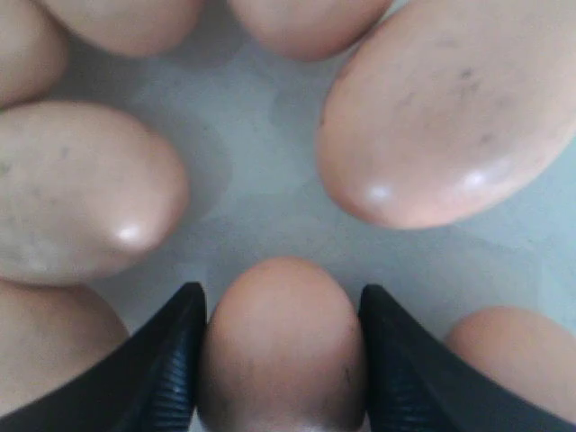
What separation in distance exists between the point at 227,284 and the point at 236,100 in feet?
0.184

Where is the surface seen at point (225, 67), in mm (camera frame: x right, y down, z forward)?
(-17, -37, 126)

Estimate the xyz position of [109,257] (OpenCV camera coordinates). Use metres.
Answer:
(-0.039, 0.013, 0.098)

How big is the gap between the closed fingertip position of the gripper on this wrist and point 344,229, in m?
0.030

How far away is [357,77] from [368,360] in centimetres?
6.5

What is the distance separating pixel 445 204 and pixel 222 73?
0.075m

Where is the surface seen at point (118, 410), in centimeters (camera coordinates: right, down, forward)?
(-2.4, 3.0, 6.3)

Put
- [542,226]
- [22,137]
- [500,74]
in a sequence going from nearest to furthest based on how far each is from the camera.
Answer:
[500,74], [22,137], [542,226]

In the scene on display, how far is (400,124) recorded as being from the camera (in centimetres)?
7.7

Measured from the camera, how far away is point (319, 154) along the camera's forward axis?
91 mm

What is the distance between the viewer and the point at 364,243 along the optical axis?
13.0 centimetres

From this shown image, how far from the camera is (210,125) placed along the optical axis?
0.130m

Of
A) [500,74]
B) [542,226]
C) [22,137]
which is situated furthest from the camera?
[542,226]

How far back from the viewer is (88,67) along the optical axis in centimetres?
13.1

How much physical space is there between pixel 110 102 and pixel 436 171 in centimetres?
9.8

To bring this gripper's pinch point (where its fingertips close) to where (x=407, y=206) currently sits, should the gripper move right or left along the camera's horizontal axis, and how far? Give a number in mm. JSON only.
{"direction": "right", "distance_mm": 23}

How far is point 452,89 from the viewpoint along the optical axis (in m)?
0.074

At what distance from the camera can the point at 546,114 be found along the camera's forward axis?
0.074 m

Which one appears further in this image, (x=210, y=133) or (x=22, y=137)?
(x=210, y=133)

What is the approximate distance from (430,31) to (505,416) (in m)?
0.060

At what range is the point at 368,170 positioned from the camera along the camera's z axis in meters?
0.083

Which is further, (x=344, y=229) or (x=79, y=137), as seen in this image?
(x=344, y=229)

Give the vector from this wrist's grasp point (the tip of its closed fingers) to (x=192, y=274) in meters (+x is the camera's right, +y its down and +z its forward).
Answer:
(-0.029, -0.008, 0.019)

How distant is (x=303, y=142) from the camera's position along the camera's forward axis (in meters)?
0.127

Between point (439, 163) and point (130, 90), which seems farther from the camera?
point (130, 90)

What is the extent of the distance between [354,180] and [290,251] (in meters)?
0.053
